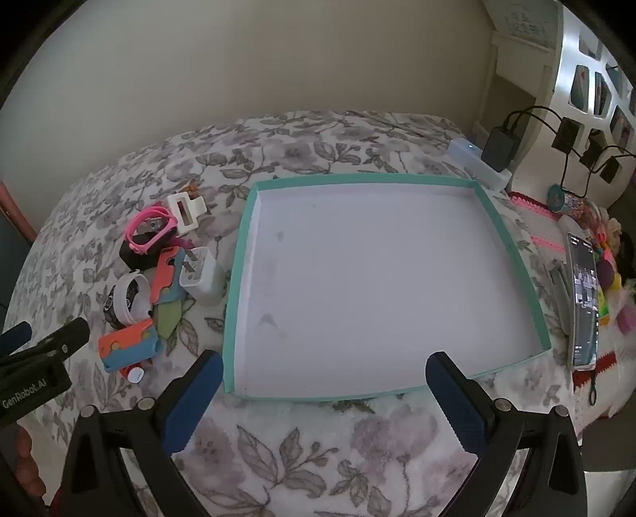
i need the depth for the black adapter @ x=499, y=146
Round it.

From the lens, the black adapter @ x=499, y=146 is about 25 centimeters away.

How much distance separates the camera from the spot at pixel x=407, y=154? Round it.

Along the camera's viewing axis, the spot at pixel x=407, y=154 is 34 centimeters out.

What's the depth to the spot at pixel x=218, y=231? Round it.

As far as I can tell, the spot at pixel x=218, y=231 is 28 centimeters from the camera.

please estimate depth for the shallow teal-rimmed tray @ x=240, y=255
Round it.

The camera is separated from the shallow teal-rimmed tray @ x=240, y=255 by 22 centimeters.

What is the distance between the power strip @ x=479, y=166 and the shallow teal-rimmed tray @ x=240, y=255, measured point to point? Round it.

The actual distance between the power strip @ x=479, y=166 and the shallow teal-rimmed tray @ x=240, y=255 is close to 37 centimeters.

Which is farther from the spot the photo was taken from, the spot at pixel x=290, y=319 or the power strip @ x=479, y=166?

For the spot at pixel x=290, y=319 versus the power strip @ x=479, y=166, the deeper object is the power strip @ x=479, y=166.

